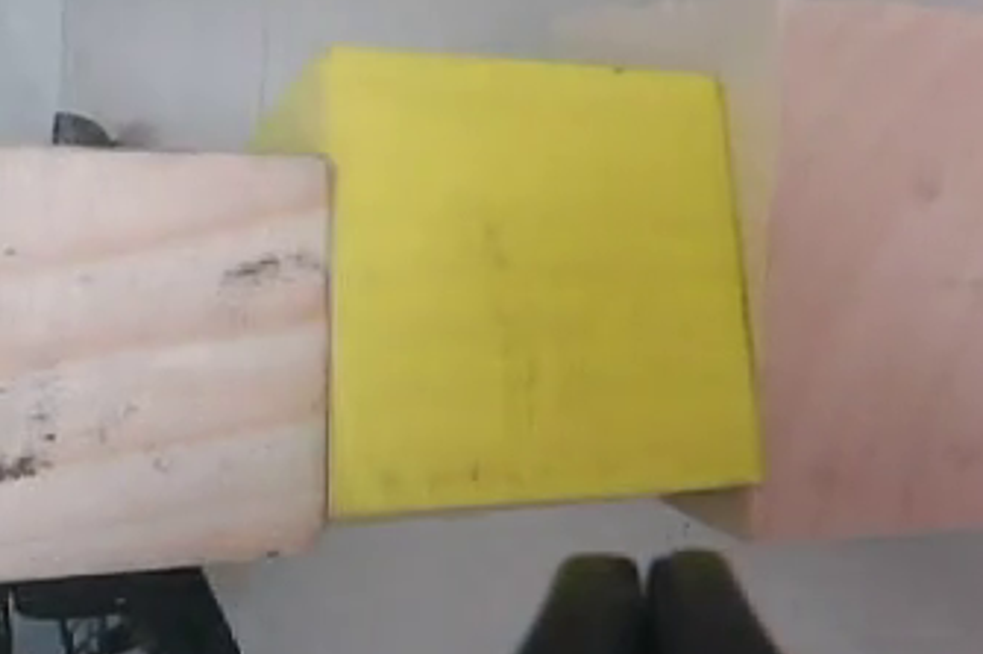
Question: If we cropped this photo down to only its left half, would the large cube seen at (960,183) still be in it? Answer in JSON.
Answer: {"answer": "no"}

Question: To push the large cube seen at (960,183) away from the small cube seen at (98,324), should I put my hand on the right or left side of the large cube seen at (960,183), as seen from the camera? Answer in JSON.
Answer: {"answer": "left"}

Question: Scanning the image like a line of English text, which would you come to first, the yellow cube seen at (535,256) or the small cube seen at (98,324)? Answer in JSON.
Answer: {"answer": "the small cube"}

